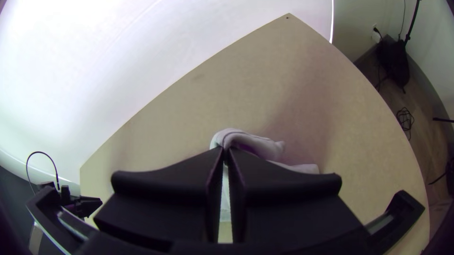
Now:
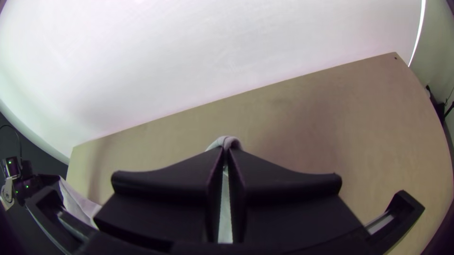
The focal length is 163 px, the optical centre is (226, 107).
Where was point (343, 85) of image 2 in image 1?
[237, 53]
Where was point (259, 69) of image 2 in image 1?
[185, 61]
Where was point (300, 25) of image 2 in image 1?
[199, 28]
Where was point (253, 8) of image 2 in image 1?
[167, 30]
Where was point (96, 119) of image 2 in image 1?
[95, 131]
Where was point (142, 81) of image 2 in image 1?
[121, 91]
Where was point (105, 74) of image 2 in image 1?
[96, 94]
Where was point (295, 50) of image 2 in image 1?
[203, 43]
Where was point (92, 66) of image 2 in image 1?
[87, 91]
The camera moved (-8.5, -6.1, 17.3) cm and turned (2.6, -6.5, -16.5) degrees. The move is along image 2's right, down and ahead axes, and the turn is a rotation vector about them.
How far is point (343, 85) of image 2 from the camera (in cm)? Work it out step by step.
Same point in image 1: (237, 53)
Lens distortion: too large to triangulate
Depth by eye ≈ 21.2 cm
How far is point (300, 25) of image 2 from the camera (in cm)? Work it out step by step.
Same point in image 1: (199, 28)
Lens distortion: too large to triangulate
Depth by eye ≈ 21.5 cm
